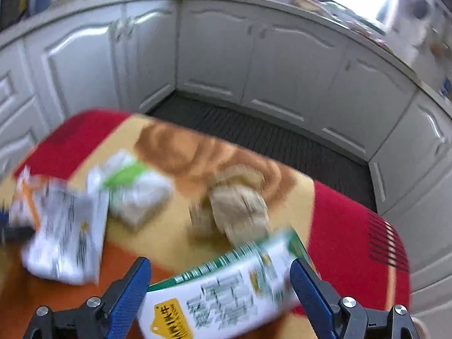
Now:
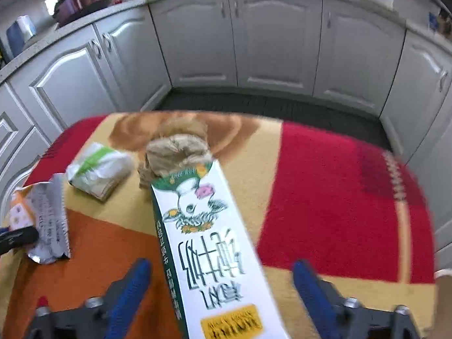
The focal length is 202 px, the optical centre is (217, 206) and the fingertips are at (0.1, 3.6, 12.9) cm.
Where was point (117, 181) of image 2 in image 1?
[154, 212]
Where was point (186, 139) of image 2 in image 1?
[252, 196]
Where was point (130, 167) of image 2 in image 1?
[169, 198]
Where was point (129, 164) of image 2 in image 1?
[169, 195]
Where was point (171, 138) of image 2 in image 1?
[238, 191]
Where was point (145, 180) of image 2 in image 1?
[200, 227]
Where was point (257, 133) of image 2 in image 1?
[295, 188]
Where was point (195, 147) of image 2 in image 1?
[260, 207]
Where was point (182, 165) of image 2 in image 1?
[248, 225]
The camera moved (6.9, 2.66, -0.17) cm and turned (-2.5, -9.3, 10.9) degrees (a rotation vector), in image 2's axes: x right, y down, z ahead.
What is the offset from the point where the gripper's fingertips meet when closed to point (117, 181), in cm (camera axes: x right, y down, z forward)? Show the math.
Same point in image 1: (154, 212)
Lens distortion: too large to triangulate
Estimated depth: about 17.1 cm
Right of the camera: about -9.4 cm
Down from the camera: about -2.4 cm
Offset = (right, down, depth) - fingertips = (-9.4, -2.4, 17.1) - (0.1, 3.6, 12.9) = (-9.5, -6.0, 4.2) cm
Would the fingertips close on that exact spot? no
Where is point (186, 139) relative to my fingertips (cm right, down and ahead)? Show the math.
Same point in image 1: (252, 196)
Lens distortion: small
Corrected for the turn = (252, 196) rotated by (2.5, 9.3, -10.9) degrees = (284, 177)
Shift in x = 284 - 186 = 98 px
Pixels from centre = 284 - 217 = 67 px
Depth = (focal length * move right - pixels from centre * move ahead) / shift = (202 * 6.9 - 67 * (-0.17)) / 98 = (1393.8 - (-11.39)) / 98 = 1405.19 / 98 = 14.3 cm
Right of the camera: about -2.3 cm
Down from the camera: about -5.0 cm
Offset = (right, down, depth) - fingertips = (-2.3, -5.0, 14.3) - (0.1, 3.6, 12.9) = (-2.4, -8.6, 1.4) cm
Would the fingertips close on that exact spot? no
